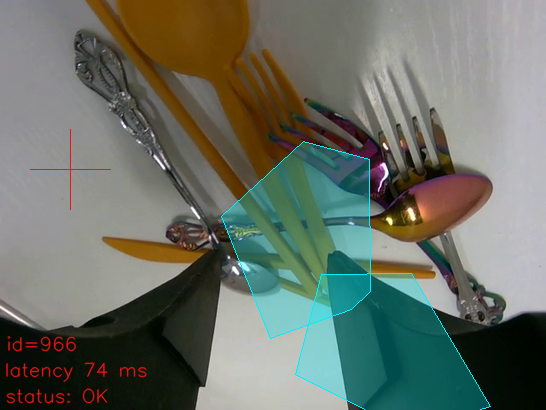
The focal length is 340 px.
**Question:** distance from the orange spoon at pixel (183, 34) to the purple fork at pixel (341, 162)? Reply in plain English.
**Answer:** Best guess: 79 millimetres.

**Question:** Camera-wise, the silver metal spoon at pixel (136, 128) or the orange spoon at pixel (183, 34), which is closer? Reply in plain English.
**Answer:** Looks like the orange spoon.

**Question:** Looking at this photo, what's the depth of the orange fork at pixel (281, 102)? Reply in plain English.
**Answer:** It's 133 millimetres away.

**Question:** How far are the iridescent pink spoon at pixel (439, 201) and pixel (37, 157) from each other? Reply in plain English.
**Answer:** About 187 millimetres apart.

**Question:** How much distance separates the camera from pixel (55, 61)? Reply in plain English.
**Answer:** Depth: 128 millimetres.

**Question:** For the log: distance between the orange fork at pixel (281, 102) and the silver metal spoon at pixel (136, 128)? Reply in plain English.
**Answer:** Roughly 64 millimetres in a straight line.

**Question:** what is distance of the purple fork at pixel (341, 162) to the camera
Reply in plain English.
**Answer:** I'd say 147 millimetres.

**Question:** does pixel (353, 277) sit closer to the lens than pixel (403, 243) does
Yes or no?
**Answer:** Yes

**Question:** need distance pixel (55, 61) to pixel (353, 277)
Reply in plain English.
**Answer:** It's about 137 millimetres.

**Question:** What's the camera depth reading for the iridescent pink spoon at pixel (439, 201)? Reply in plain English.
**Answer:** It's about 149 millimetres away.

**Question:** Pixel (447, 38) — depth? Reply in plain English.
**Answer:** It's 116 millimetres away.

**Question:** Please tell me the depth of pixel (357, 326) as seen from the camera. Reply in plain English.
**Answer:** The camera is 95 millimetres from pixel (357, 326).

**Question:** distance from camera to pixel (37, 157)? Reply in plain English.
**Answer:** Pixel (37, 157) sits about 157 millimetres away.

